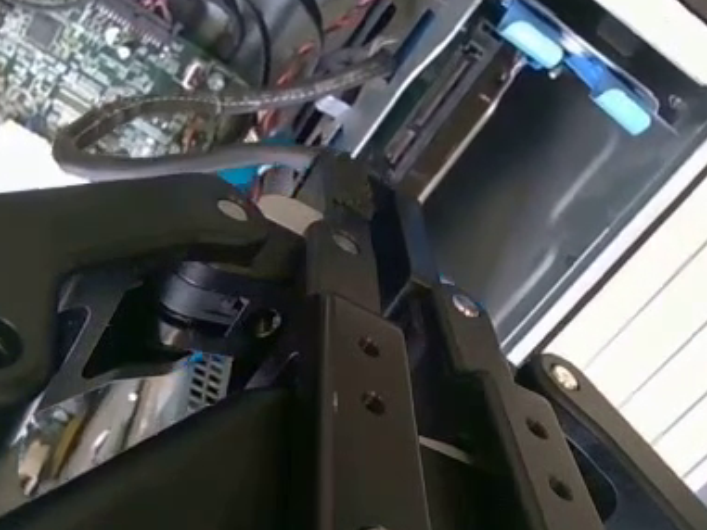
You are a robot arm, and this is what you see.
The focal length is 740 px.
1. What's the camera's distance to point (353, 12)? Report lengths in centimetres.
24.0 centimeters
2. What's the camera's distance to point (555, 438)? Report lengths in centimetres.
9.6 centimeters
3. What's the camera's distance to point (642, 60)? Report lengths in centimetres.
18.4 centimeters
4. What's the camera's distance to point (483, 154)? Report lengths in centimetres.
29.6 centimeters
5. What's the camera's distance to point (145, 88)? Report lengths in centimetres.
31.2 centimeters
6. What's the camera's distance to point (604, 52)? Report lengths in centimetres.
18.3 centimeters
